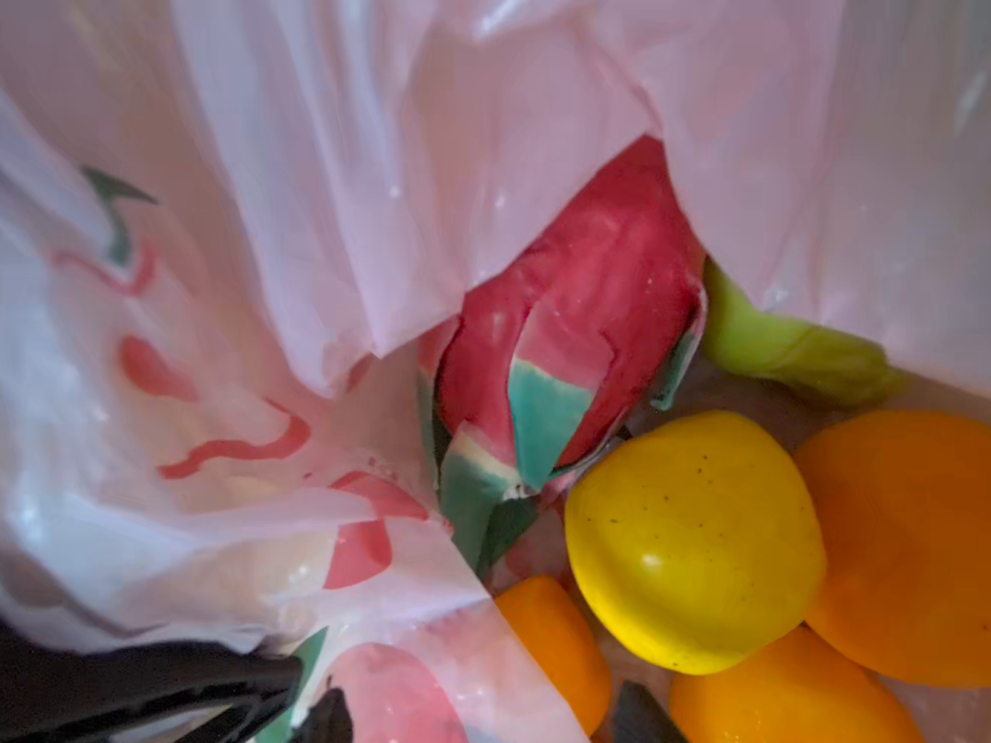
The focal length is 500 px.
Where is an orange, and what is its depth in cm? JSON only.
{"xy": [807, 739], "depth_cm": 14.6}
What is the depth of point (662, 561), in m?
0.135
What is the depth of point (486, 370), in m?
0.149
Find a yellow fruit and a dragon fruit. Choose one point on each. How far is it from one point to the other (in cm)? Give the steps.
Yellow fruit: pixel (692, 528), depth ~ 13.4 cm
Dragon fruit: pixel (559, 343), depth ~ 13.9 cm
Offset in the image plane ~ 5.9 cm
Depth offset = 13.9 - 13.4 = 0.5 cm
Distance = sqrt(offset in the image plane**2 + depth offset**2) = sqrt(5.9**2 + 0.5**2) = 5.9 cm
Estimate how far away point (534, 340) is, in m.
0.139
